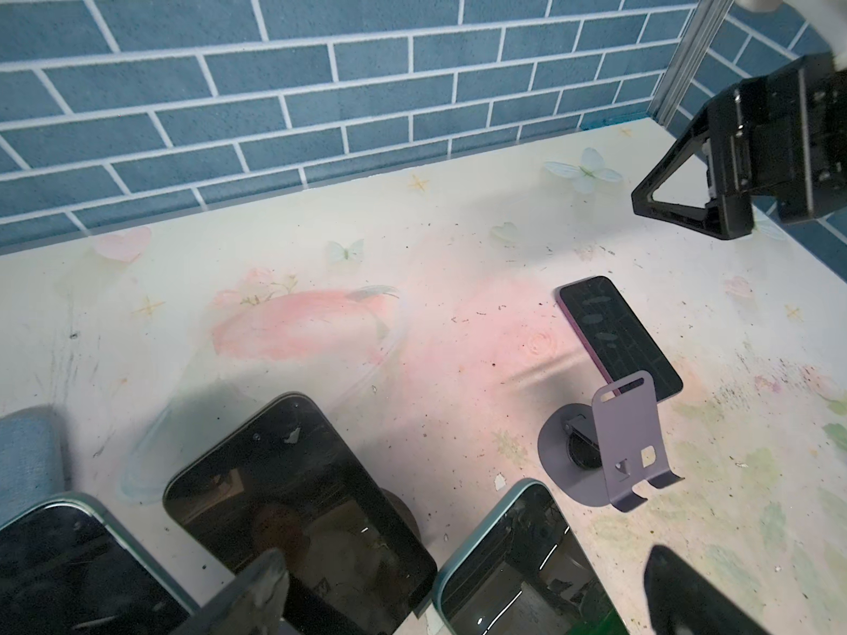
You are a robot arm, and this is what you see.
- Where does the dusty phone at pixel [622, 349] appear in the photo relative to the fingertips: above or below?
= above
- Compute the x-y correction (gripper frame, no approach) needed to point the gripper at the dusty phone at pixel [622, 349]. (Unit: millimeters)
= right: 170, down: 77
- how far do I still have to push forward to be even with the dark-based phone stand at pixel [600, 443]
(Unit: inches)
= 5.5
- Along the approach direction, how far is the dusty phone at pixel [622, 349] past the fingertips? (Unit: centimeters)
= 27.5
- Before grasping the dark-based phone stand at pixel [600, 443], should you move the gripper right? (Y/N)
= Y
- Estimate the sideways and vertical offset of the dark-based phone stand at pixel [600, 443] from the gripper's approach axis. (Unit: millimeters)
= right: 100, down: 81
